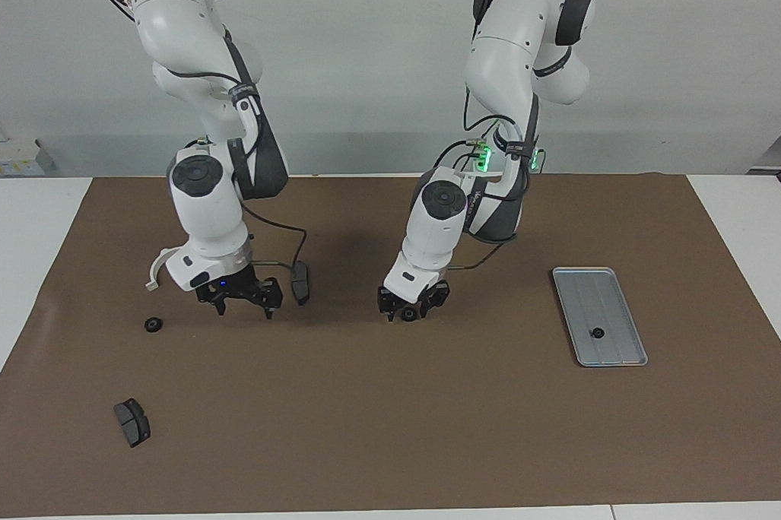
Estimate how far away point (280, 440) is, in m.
0.84
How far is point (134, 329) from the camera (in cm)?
96.6
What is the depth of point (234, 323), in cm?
97.9
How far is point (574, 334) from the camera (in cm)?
96.8
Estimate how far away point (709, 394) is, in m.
0.91
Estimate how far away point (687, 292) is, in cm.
105.2
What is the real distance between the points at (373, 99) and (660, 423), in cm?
140.7
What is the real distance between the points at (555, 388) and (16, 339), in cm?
108.3
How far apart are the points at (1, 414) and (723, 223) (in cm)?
163.7
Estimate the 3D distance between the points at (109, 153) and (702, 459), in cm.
217.3
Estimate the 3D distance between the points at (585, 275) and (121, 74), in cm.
166.0
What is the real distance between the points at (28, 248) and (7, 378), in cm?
32.8
